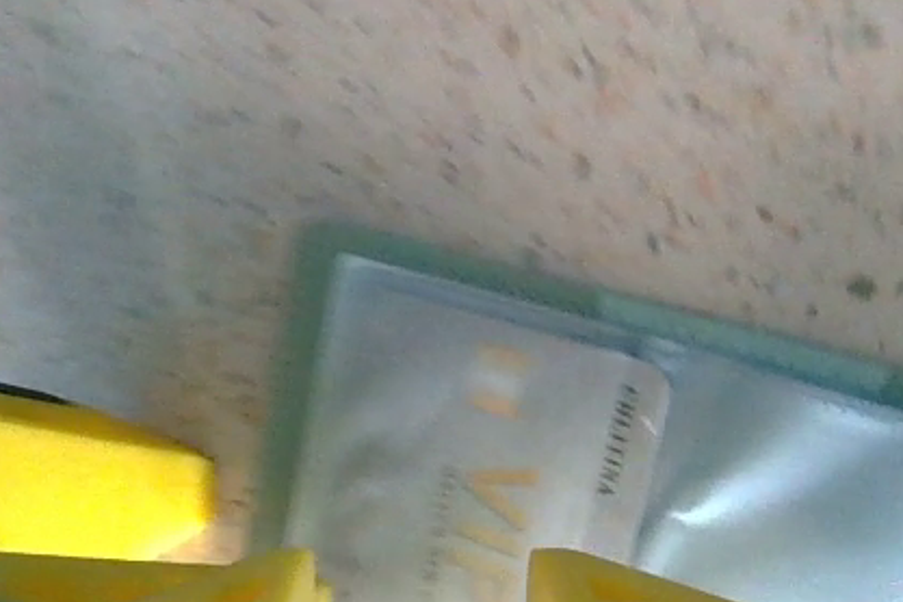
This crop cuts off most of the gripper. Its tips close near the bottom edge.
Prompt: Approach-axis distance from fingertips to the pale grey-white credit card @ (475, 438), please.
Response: 6 cm

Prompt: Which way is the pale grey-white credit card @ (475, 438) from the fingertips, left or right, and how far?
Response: 1 cm right

